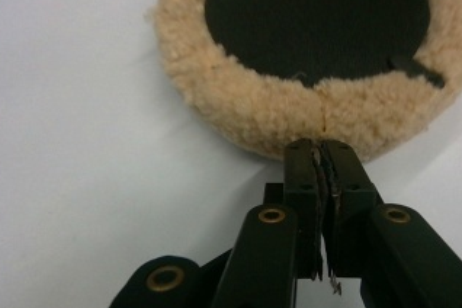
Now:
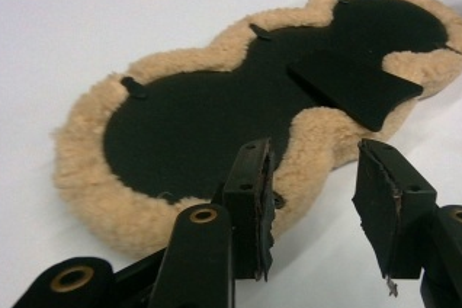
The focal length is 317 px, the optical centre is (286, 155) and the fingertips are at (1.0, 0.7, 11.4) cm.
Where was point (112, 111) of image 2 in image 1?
out of view
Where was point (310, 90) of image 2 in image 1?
out of view
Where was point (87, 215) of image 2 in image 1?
[216, 102]
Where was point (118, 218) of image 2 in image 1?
[253, 103]
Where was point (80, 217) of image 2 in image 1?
[207, 104]
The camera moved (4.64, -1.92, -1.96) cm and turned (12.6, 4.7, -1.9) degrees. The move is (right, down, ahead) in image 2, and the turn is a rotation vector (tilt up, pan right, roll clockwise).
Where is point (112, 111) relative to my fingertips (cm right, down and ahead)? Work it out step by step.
In image 1: out of view, so can't triangulate
Depth by eye: about 15.8 cm
Right of the camera = (x - centre x) * depth / focal length = (112 - 286) * 15.8 / 317 = -8.7 cm
Down from the camera = (y - centre y) * depth / focal length = (111 - 155) * 15.8 / 317 = -2.2 cm
From the fingertips = (right, down, depth) - fingertips = (-8.7, -2.2, 15.8) - (1.0, 0.7, 11.4) = (-9.7, -2.9, 4.4) cm
Between the fingers? no
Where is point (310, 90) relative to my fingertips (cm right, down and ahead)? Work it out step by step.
In image 1: out of view, so can't triangulate
Depth by eye: about 18.1 cm
Right of the camera = (x - centre x) * depth / focal length = (310 - 286) * 18.1 / 317 = 1.4 cm
Down from the camera = (y - centre y) * depth / focal length = (90 - 155) * 18.1 / 317 = -3.7 cm
From the fingertips = (right, down, depth) - fingertips = (1.4, -3.7, 18.1) - (1.0, 0.7, 11.4) = (0.4, -4.4, 6.7) cm
Between the fingers? no
